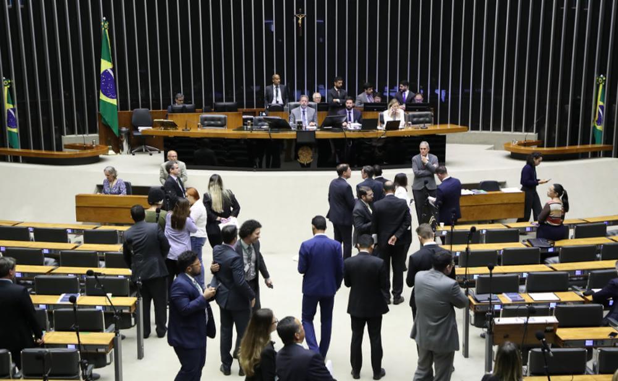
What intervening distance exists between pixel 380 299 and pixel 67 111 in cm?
1122

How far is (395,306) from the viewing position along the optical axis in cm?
823

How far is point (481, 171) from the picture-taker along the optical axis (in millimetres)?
11883

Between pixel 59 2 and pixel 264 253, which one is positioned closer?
pixel 264 253

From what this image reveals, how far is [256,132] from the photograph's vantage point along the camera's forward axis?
11.4m

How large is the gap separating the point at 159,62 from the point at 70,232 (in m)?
7.92

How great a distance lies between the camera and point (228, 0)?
16484mm

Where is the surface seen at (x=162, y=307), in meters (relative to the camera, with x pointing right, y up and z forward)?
(-1.54, -1.23, 7.21)

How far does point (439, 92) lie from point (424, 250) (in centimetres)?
1135

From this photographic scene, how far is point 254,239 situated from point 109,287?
70.7 inches

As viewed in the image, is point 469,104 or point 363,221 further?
point 469,104

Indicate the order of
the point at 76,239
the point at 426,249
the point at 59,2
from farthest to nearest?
1. the point at 59,2
2. the point at 76,239
3. the point at 426,249

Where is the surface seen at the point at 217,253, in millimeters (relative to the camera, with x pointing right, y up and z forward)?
(-796, -550, 5941)

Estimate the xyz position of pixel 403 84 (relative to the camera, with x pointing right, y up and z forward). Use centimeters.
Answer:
(204, 228, 1471)

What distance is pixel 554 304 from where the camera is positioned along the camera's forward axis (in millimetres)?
6578

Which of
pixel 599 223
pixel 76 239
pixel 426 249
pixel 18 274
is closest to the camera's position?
pixel 426 249

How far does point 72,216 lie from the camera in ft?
38.5

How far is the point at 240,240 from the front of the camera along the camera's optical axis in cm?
621

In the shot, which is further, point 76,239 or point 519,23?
point 519,23

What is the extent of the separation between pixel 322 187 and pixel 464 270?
12.5ft

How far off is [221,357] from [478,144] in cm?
1141

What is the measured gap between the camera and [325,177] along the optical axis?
35.8 ft

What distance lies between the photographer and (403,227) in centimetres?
789
